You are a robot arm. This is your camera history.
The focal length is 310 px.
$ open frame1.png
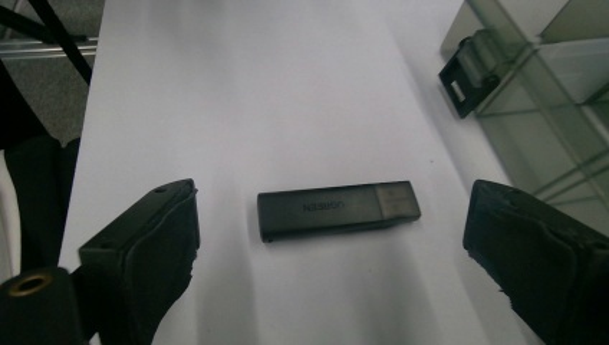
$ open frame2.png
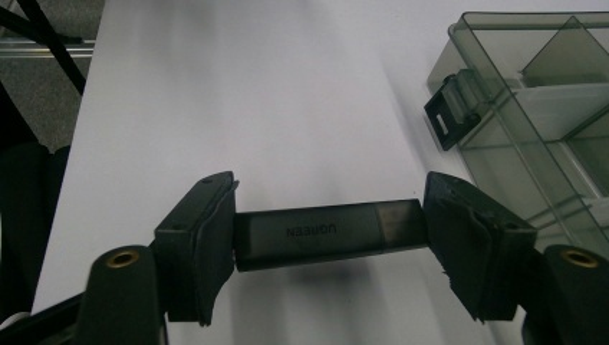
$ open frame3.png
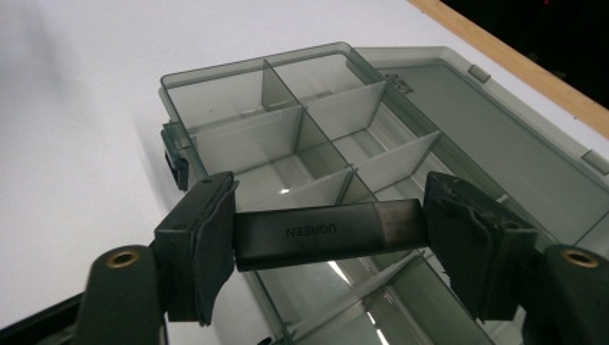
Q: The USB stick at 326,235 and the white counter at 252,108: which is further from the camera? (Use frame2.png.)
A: The white counter is further.
